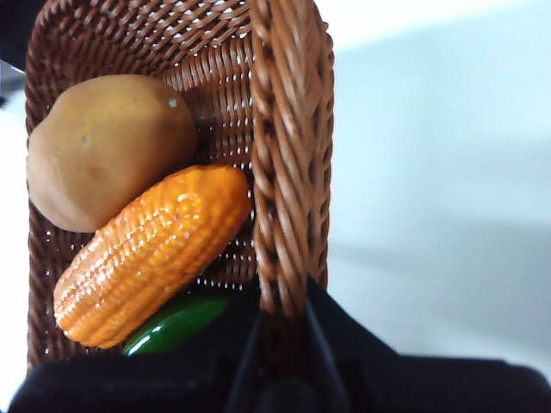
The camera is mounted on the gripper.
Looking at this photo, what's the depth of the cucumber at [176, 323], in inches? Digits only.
6.3

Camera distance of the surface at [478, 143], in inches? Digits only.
9.9

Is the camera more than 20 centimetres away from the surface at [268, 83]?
Nope.

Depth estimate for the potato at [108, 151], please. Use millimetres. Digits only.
156

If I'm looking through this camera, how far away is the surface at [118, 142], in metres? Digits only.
0.157

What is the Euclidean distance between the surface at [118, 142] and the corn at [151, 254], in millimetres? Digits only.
49

